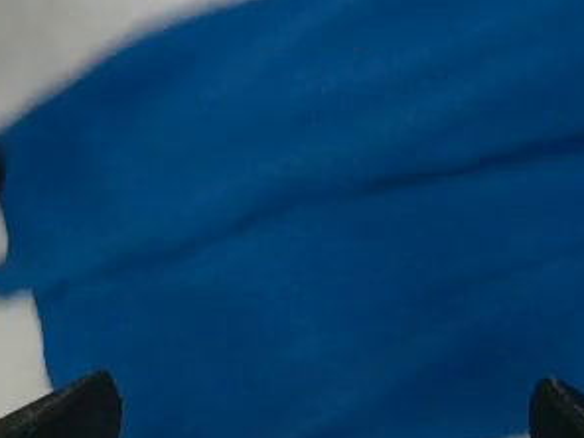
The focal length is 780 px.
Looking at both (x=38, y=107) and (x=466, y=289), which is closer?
(x=466, y=289)

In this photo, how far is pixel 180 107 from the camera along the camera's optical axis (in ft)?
0.970

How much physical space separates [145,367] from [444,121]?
0.469 feet

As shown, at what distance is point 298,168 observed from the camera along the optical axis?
0.897ft

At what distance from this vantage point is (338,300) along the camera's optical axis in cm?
26.9

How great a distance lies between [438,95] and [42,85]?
16.5cm

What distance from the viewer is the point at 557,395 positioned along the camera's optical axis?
12.8 cm

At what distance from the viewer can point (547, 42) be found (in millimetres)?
254

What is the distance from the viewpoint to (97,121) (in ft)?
1.013

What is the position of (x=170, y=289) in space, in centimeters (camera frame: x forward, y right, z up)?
(29.3, -4.5, -2.7)

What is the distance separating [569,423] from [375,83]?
0.558 ft

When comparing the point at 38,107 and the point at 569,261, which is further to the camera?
the point at 38,107

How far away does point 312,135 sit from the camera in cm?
27.3

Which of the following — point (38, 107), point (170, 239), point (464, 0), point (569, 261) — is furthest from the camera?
point (38, 107)

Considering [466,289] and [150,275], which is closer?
[466,289]

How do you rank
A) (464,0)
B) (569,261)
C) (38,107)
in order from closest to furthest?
1. (569,261)
2. (464,0)
3. (38,107)

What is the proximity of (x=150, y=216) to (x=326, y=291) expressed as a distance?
0.237ft

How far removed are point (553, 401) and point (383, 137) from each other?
5.79 inches

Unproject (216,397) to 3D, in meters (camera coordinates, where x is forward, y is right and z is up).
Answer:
(0.284, -0.028, -0.066)

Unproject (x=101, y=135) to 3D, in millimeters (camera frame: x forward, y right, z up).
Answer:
(307, -72, 31)

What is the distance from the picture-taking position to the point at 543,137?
9.91 inches

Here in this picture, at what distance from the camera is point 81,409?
13.1 cm

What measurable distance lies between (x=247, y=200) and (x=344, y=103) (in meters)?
0.048
